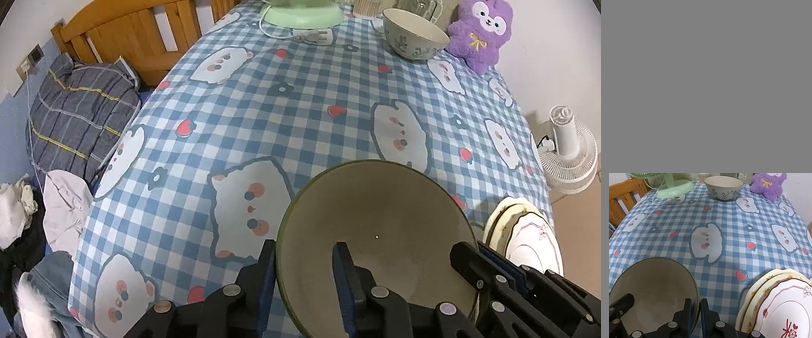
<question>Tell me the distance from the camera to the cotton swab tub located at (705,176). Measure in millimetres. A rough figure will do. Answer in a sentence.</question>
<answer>It's roughly 404 mm from the lens.</answer>
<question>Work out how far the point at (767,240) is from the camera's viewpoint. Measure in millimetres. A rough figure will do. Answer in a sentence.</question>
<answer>It's roughly 270 mm from the lens.</answer>
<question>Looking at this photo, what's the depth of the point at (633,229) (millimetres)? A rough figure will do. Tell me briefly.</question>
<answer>303 mm from the camera.</answer>
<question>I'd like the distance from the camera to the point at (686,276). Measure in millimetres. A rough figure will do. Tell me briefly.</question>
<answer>Somewhere near 131 mm.</answer>
